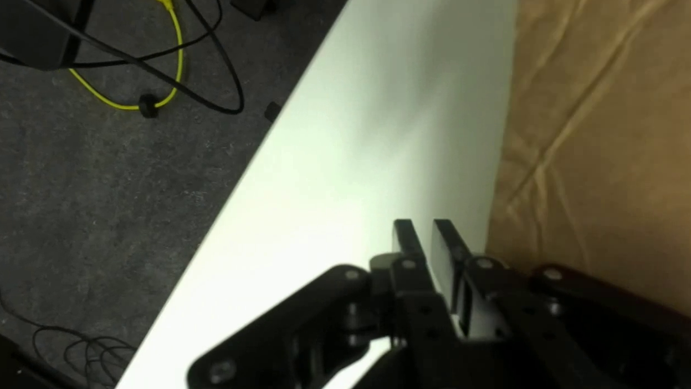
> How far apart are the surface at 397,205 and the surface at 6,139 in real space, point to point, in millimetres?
1355 millimetres.
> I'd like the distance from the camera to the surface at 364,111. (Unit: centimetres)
22.5 centimetres.
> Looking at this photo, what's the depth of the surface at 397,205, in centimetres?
24.5 centimetres.
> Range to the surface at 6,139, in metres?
1.155 metres.
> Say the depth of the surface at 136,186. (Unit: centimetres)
117.9 centimetres.
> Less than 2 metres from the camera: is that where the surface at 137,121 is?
Yes.
